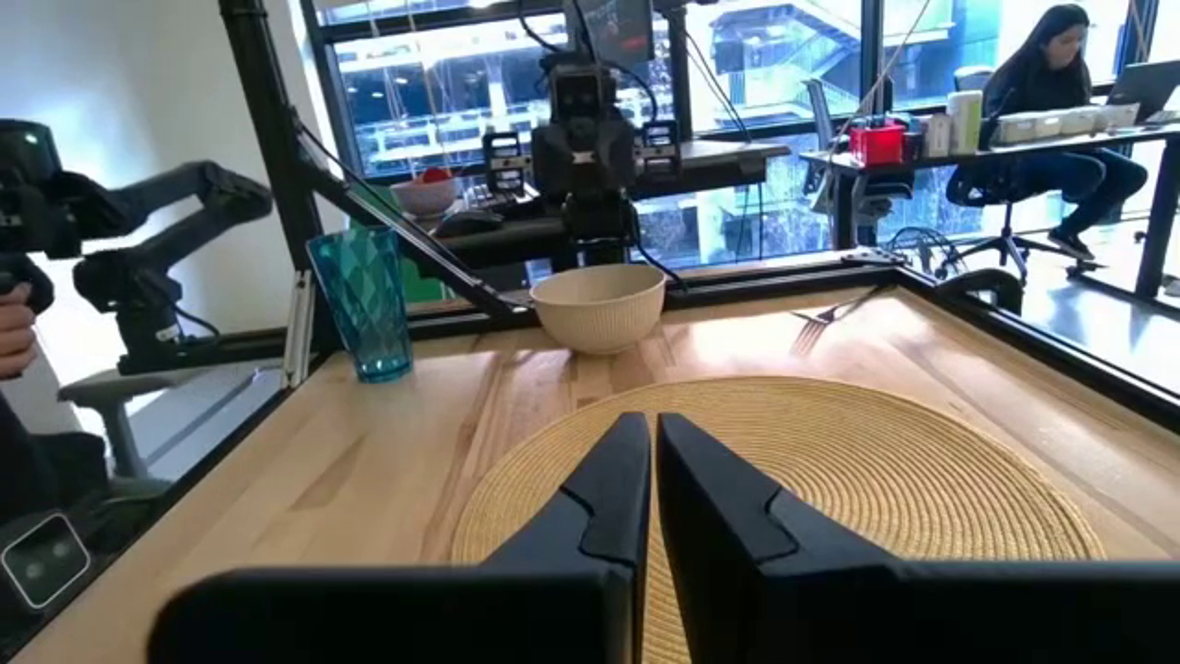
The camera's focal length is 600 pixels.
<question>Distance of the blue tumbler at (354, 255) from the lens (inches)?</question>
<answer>24.0 inches, roughly.</answer>
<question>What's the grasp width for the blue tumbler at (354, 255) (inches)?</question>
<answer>I'd say 2.8 inches.</answer>
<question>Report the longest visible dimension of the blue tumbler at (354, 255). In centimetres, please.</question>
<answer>I'd say 16.4 centimetres.</answer>
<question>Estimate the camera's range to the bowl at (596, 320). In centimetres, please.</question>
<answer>61.1 centimetres.</answer>
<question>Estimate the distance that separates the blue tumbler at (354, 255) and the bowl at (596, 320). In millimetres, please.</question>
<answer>255 millimetres</answer>
